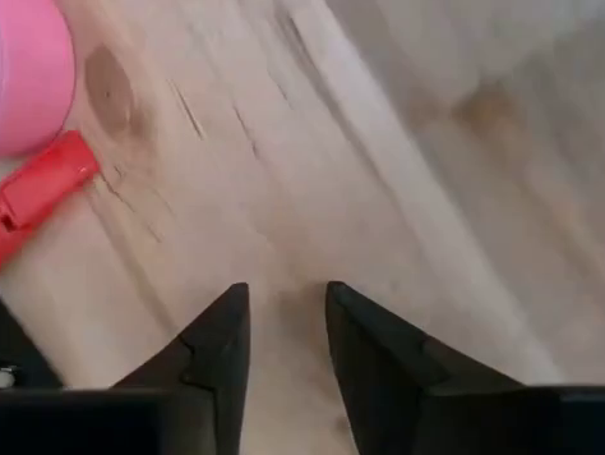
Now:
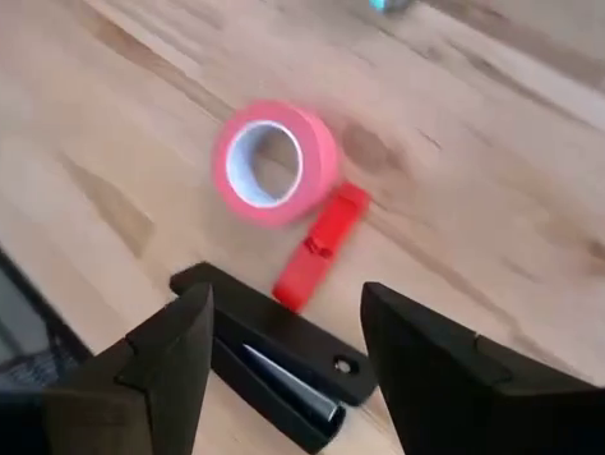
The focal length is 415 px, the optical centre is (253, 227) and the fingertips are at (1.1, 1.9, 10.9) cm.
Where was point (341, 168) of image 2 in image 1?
[75, 109]
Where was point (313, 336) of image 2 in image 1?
out of view
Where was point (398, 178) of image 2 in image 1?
[137, 153]
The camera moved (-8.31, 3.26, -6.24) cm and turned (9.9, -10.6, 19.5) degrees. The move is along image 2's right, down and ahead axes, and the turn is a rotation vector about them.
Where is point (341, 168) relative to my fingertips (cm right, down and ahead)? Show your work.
In image 1: (75, 109)
Lens distortion: small
Without the rotation = (75, 109) rotated by (-9.9, 10.6, -19.5) degrees = (147, 235)
Disparity in x = 147 - 341 = -194 px
Pixels from centre = 147 - 253 = -106 px
Depth = (focal length * move right - pixels from centre * move ahead) / disparity = (415 * (-8.31) - (-106) * (-6.24)) / (-194) = (-3448.65 - 661.44) / (-194) = -4110.09 / (-194) = 21.2 cm
Right of the camera = (x - centre x) * depth / focal length = (341 - 253) * 21.2 / 415 = 4.5 cm
Down from the camera = (y - centre y) * depth / focal length = (168 - 227) * 21.2 / 415 = -3.0 cm
From the fingertips = (right, down, depth) - fingertips = (4.5, -3.0, 21.2) - (1.1, 1.9, 10.9) = (3.4, -4.9, 10.3) cm
Would the fingertips close on that exact spot? no
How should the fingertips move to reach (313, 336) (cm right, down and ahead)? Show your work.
In image 1: out of view, so can't triangulate
Depth by eye: about 22.1 cm
Right of the camera = (x - centre x) * depth / focal length = (313 - 253) * 22.1 / 415 = 3.2 cm
Down from the camera = (y - centre y) * depth / focal length = (336 - 227) * 22.1 / 415 = 5.8 cm
From the fingertips = (right, down, depth) - fingertips = (3.2, 5.8, 22.1) - (1.1, 1.9, 10.9) = (2.1, 3.9, 11.2) cm
Would the fingertips close on that exact spot? no
